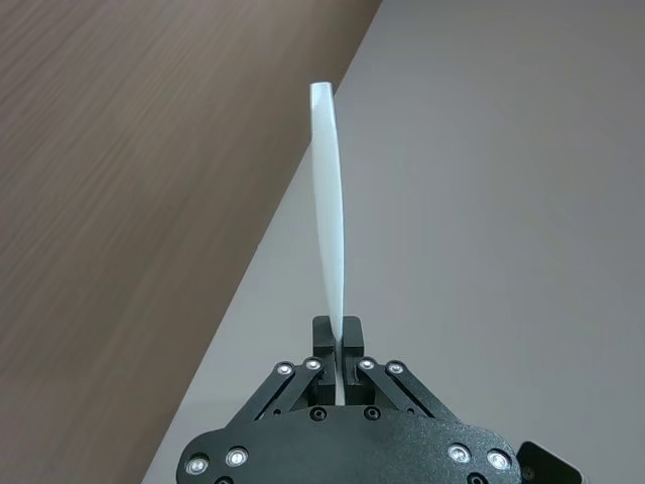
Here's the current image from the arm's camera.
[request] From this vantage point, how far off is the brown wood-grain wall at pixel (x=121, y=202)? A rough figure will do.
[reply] 421 mm
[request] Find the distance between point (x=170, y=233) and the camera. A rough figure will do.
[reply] 513 mm
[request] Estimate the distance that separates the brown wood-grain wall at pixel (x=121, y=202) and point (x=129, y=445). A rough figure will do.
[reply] 353 mm
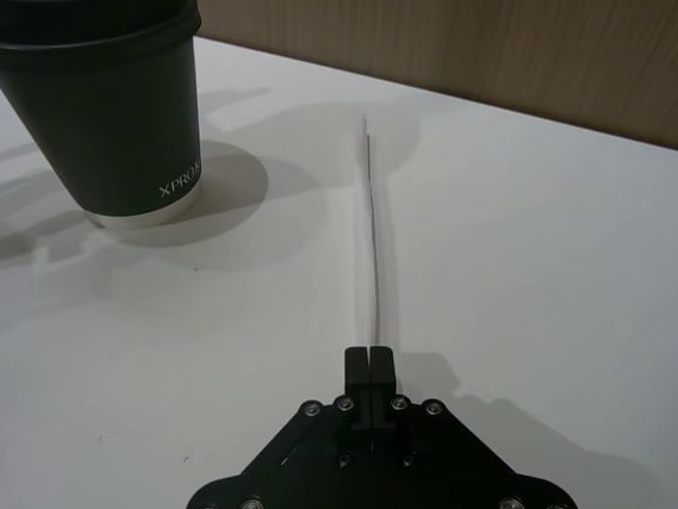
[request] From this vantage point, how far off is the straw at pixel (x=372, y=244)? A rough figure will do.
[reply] 230 mm
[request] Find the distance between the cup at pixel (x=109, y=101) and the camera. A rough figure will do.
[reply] 173 mm
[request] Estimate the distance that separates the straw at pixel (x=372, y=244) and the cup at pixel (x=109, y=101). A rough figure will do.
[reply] 128 mm
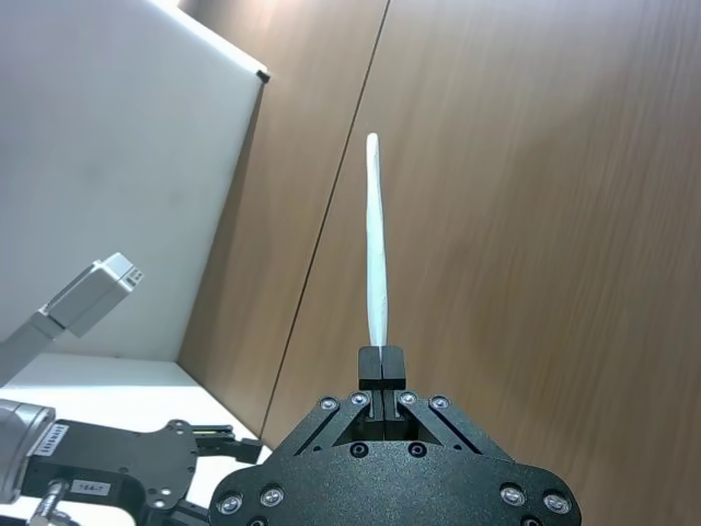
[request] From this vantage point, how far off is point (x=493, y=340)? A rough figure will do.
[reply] 481 mm
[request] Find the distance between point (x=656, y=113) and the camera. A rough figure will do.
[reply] 401 mm
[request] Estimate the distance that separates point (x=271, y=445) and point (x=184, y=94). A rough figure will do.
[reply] 724 mm
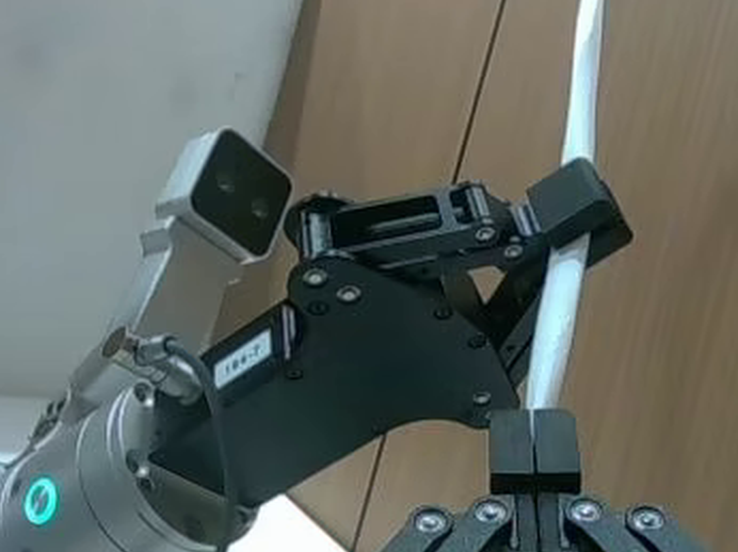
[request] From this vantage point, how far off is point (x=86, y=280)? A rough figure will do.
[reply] 995 mm
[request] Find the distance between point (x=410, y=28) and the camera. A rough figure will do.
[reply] 823 mm
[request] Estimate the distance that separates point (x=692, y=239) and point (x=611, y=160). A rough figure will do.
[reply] 94 mm
